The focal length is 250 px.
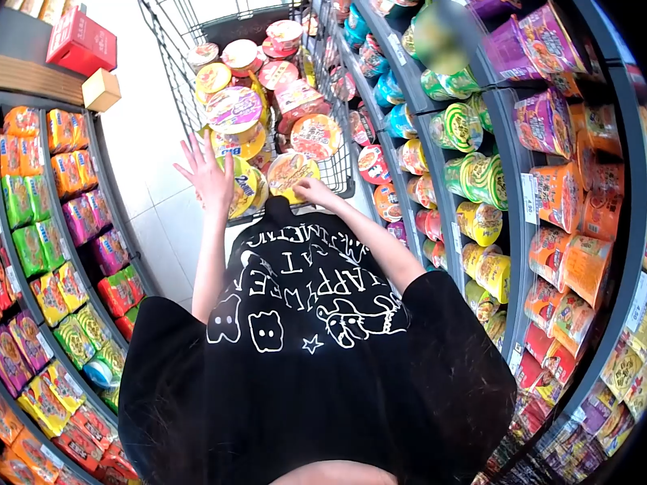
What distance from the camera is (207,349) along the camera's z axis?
0.637ft

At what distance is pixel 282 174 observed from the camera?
61.6 centimetres

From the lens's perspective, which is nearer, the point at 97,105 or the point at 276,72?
the point at 276,72

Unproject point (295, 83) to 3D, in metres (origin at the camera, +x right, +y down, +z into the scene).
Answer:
(-0.067, -0.430, 0.571)

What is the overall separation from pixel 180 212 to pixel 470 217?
134.3 centimetres

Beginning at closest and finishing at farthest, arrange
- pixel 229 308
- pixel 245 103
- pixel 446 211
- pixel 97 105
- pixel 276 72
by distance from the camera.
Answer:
pixel 229 308, pixel 245 103, pixel 276 72, pixel 446 211, pixel 97 105

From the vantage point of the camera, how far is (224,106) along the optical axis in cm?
48.1

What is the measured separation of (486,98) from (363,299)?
0.44 m

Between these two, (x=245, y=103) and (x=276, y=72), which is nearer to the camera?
(x=245, y=103)

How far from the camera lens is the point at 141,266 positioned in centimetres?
118.6

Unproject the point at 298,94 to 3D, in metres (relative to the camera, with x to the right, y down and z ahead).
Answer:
(-0.056, -0.378, 0.554)

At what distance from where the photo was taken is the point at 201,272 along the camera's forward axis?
385 mm

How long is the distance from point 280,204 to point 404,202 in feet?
2.04

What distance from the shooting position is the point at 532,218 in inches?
14.29

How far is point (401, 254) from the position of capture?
394 mm

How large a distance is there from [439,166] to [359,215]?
35.1 centimetres

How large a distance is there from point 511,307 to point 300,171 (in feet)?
2.11

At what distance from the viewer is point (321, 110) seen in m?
0.60

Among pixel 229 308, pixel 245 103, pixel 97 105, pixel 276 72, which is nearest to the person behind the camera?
pixel 229 308

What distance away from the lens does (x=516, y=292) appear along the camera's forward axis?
1.459 ft

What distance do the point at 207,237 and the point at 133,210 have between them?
3.958 ft

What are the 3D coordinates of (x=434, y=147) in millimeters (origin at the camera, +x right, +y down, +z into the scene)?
(317, -266, 617)

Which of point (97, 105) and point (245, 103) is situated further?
point (97, 105)
